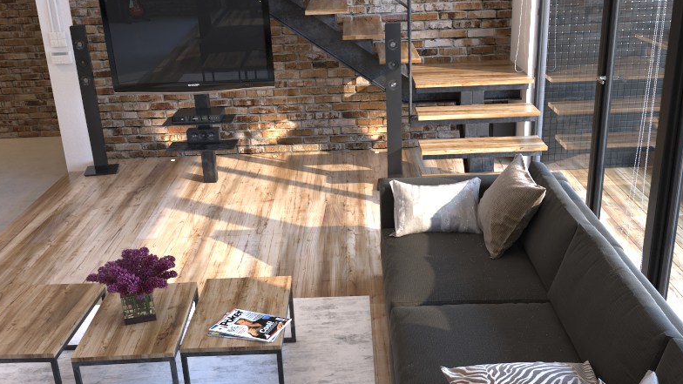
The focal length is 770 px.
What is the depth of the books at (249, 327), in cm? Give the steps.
Endpoints: (209, 334), (290, 318)
Actual size ≈ 34.3 cm
Size in the image = sqrt((290 - 209)^2 + (334 - 318)^2) = 83 px
Depth = focal length * actual size / size in the image = 770 * 34.3 / 83 = 318.2 cm
